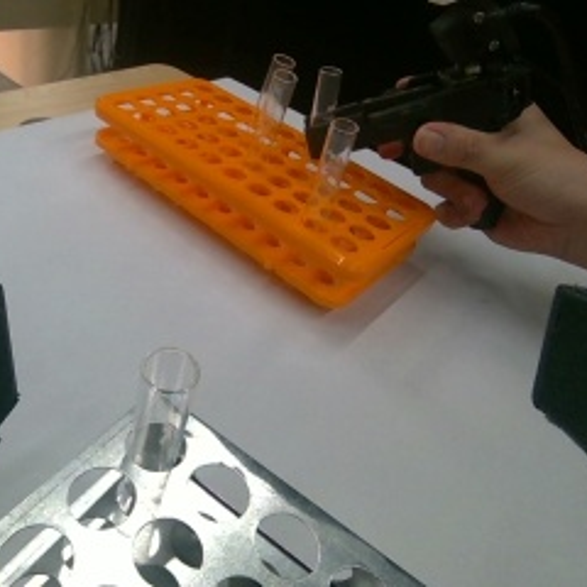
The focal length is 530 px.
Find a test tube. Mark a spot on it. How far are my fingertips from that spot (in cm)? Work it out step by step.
Where the fingertips would meet: at (264, 303), depth ≈ 11.2 cm
Test tube: at (169, 365), depth ≈ 14.0 cm
Ahead = object depth - fingertip depth = 14.0 - 11.2 = 2.8 cm
Right of the fingertips ≈ -2.2 cm
Down from the fingertips ≈ 1.7 cm
Total distance = sqrt(ahead^2 + right^2 + down^2) = sqrt(2.8^2 + (-2.2)^2 + 1.7^2) = 3.9 cm
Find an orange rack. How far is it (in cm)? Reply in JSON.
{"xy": [179, 138], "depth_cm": 37.8}
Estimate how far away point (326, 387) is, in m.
0.295
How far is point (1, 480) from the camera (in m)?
0.219
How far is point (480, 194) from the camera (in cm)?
35.5
